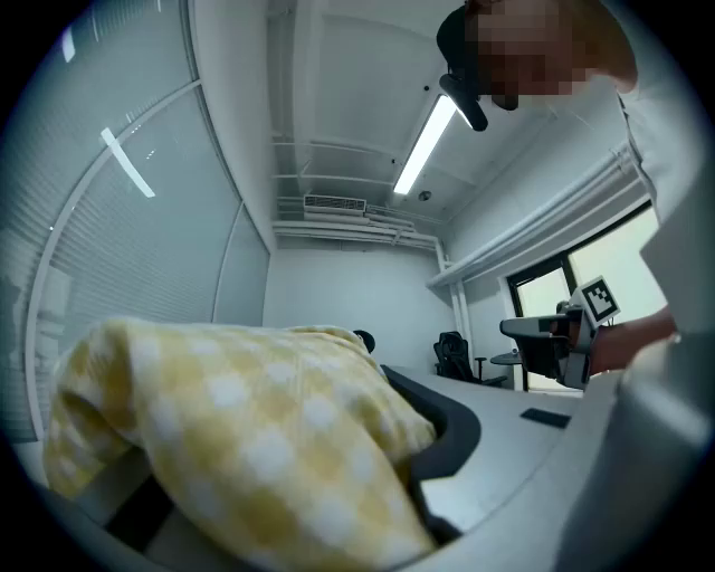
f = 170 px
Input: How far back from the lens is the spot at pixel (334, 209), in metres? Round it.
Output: 2.3 metres, roughly.
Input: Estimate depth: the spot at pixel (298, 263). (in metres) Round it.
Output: Somewhere near 2.7 metres.
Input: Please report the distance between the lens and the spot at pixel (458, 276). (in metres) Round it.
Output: It's roughly 2.5 metres from the lens.
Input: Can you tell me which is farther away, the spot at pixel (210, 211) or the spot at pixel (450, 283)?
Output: Looks like the spot at pixel (450, 283).
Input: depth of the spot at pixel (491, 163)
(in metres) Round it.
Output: Roughly 1.9 metres from the viewpoint.
